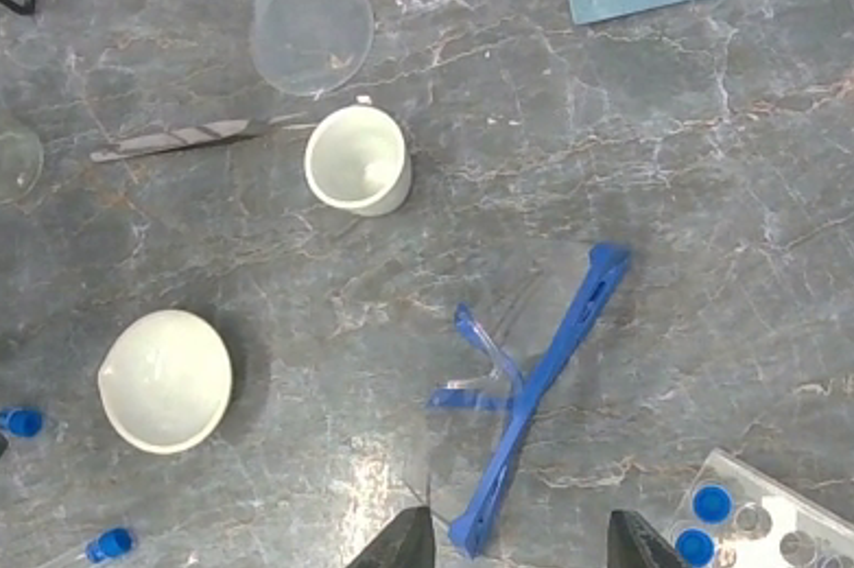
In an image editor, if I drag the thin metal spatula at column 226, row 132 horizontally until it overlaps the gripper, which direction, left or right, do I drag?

Right

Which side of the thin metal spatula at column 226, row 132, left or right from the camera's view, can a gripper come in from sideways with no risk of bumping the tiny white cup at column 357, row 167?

Left

